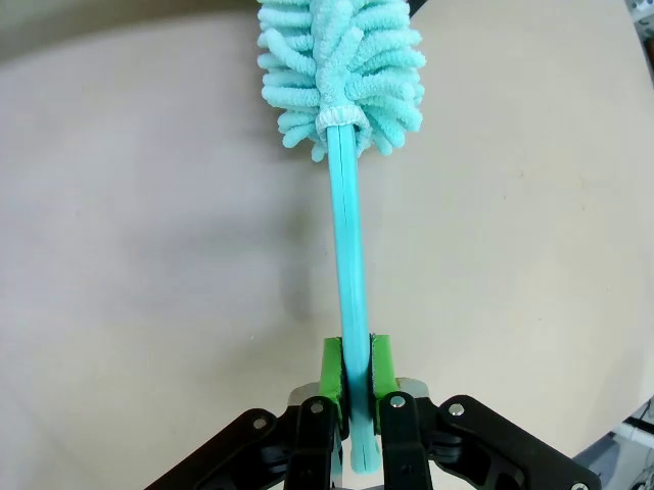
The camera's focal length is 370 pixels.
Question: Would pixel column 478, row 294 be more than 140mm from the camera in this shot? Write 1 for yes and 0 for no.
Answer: 1

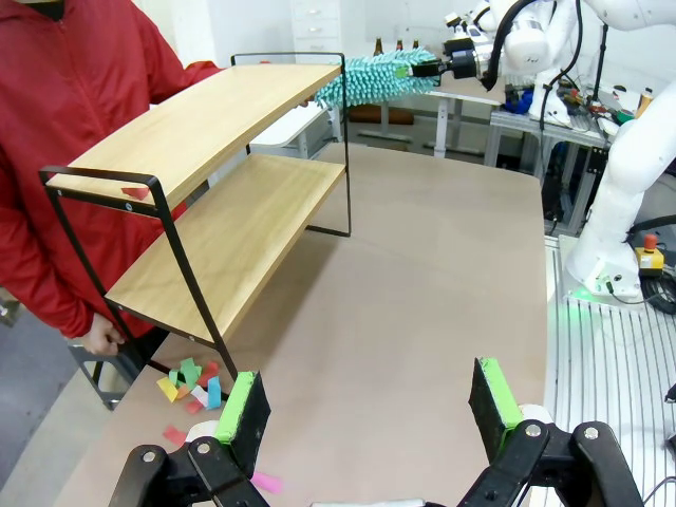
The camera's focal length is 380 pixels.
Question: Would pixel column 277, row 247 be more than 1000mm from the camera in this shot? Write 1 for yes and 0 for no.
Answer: 0

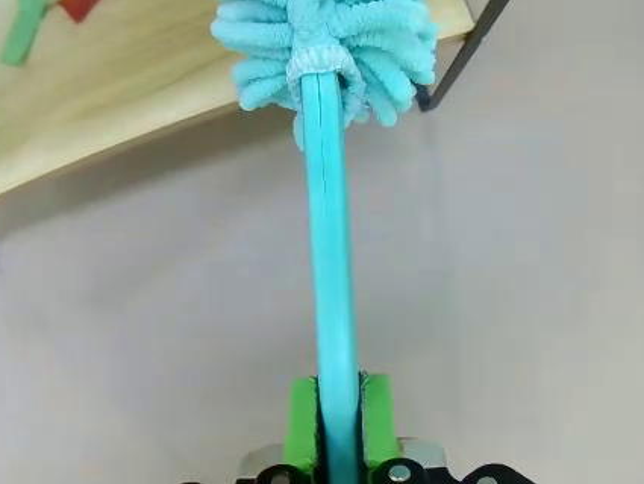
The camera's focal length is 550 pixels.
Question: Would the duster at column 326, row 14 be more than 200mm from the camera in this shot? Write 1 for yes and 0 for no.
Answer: 0

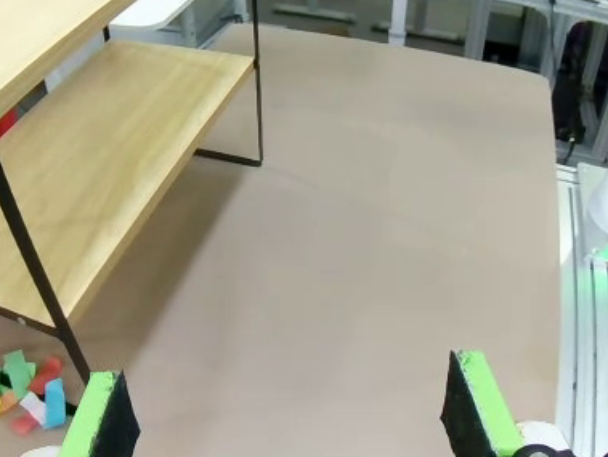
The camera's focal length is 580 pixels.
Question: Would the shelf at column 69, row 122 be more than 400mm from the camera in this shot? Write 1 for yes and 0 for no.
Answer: 1

